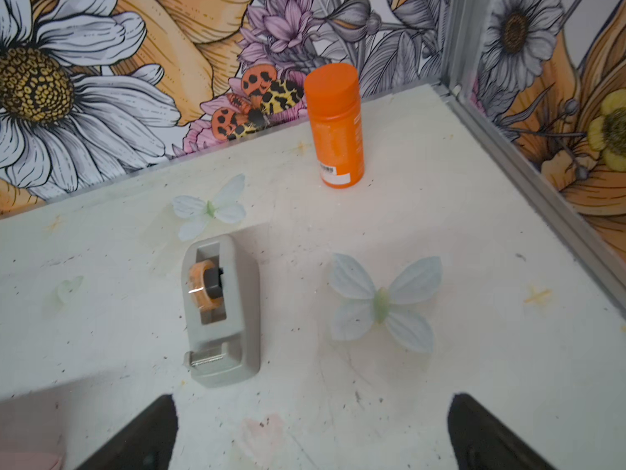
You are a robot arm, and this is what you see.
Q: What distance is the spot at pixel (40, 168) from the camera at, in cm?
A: 44.6 cm
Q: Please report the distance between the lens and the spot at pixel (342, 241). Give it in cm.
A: 29.4 cm
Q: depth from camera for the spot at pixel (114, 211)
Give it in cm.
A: 40.3 cm
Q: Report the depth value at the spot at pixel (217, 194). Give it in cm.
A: 37.7 cm
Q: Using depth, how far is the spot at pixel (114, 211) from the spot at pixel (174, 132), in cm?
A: 14.3 cm
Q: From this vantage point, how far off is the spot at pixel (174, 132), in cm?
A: 44.7 cm
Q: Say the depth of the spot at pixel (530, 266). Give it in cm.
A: 24.1 cm
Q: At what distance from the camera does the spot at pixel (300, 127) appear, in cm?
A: 42.4 cm
